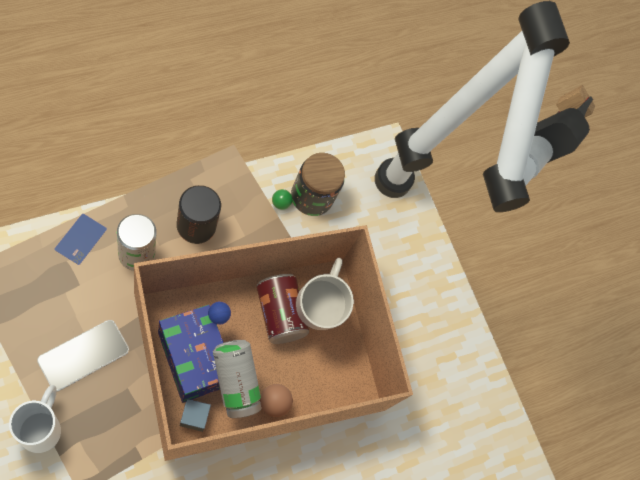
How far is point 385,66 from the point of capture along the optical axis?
9.585ft

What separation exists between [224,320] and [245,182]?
332 mm

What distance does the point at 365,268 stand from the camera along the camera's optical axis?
4.876 ft

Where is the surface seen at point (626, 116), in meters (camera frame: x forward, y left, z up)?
(3.058, -1.113, 0.448)

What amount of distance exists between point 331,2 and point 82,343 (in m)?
1.88

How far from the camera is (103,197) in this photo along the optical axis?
2.55m

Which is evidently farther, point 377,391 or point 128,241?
point 377,391

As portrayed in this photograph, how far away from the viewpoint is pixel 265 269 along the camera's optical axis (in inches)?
60.92

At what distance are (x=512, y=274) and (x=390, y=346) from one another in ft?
4.64

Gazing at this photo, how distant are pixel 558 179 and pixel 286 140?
37.50 inches

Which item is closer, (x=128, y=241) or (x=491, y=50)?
(x=128, y=241)

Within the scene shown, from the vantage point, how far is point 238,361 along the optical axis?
134.1 centimetres

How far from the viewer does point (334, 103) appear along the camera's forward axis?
111.40 inches

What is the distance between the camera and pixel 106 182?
8.437 ft

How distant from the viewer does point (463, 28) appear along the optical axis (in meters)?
3.05

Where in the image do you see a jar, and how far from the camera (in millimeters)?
(237, 378), 1342 millimeters

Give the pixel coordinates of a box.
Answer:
[191, 352]

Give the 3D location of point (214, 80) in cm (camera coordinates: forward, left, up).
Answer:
(276.8, 34.7, 52.4)
